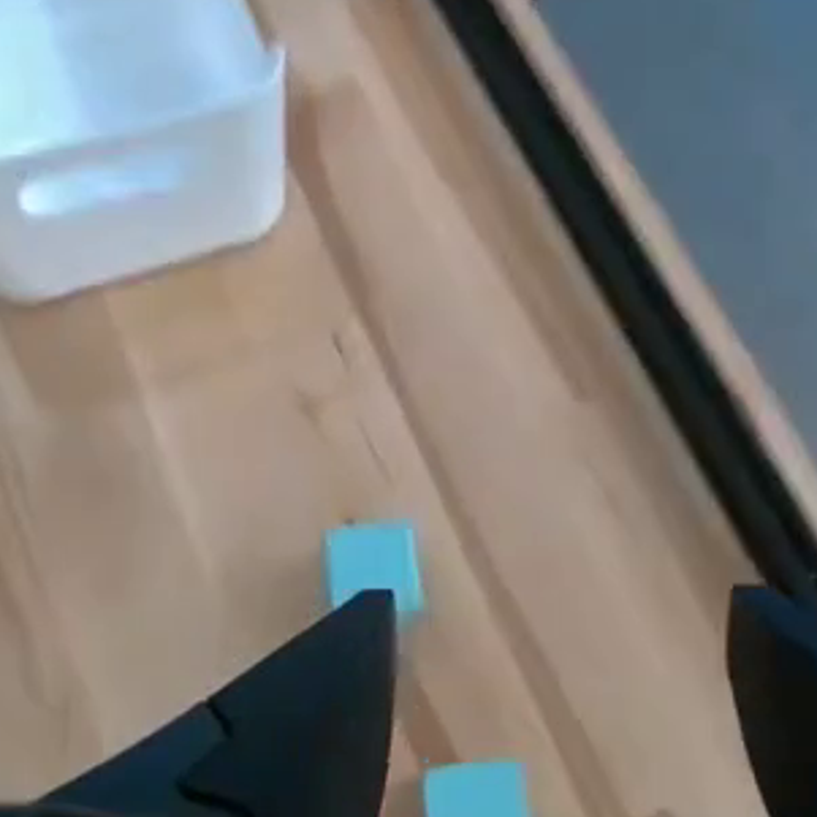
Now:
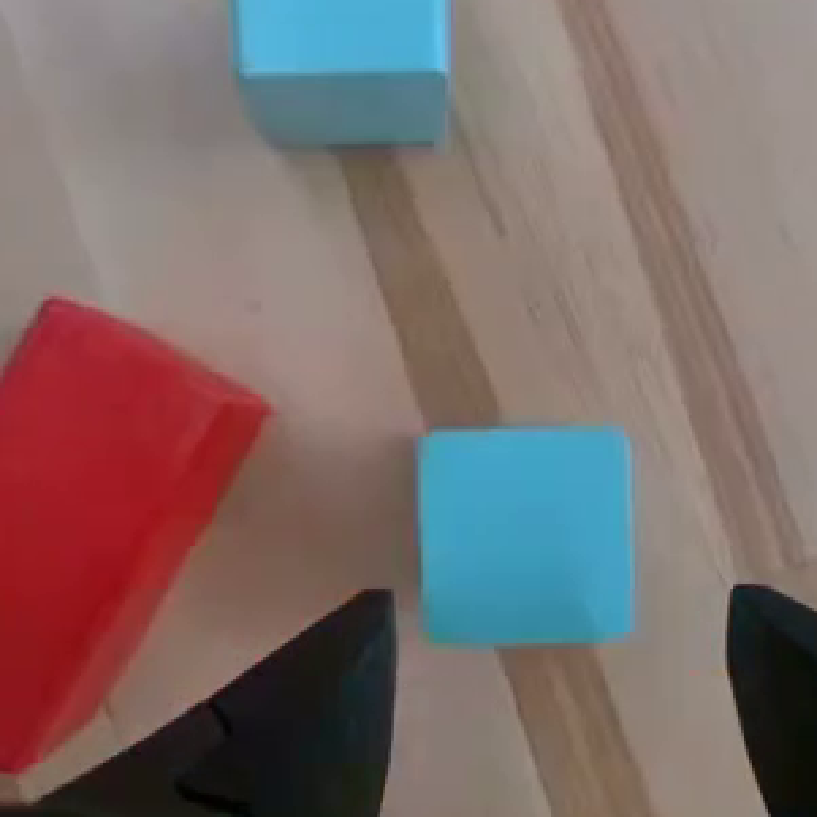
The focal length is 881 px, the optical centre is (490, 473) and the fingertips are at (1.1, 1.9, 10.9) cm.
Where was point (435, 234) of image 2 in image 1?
[414, 659]
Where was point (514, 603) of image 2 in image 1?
out of view
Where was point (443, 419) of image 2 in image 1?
[430, 763]
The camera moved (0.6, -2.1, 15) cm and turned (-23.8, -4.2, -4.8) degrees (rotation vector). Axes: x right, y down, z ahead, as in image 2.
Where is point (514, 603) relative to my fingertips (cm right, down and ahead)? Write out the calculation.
In image 1: out of view, so can't triangulate
Depth ≈ 12.3 cm
Right of the camera = (x − centre x) × depth / focal length = (514 − 490) × 12.3 / 881 = 0.3 cm
Down from the camera = (y − centre y) × depth / focal length = (603 − 473) × 12.3 / 881 = 1.8 cm
Offset = (right, down, depth) − fingertips = (0.3, 1.8, 12.3) − (1.1, 1.9, 10.9) = (-0.8, -0.1, 1.4) cm
Between the fingers? maybe
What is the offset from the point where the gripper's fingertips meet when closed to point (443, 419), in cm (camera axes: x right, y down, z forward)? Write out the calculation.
In image 1: (430, 763)
Lens distortion: too large to triangulate
Depth ≈ 15.2 cm
Right of the camera = (x − centre x) × depth / focal length = (443 − 490) × 15.2 / 881 = -0.8 cm
Down from the camera = (y − centre y) × depth / focal length = (419 − 473) × 15.2 / 881 = -0.9 cm
Offset = (right, down, depth) − fingertips = (-0.8, -0.9, 15.2) − (1.1, 1.9, 10.9) = (-1.9, -2.8, 4.3) cm
Between the fingers? no
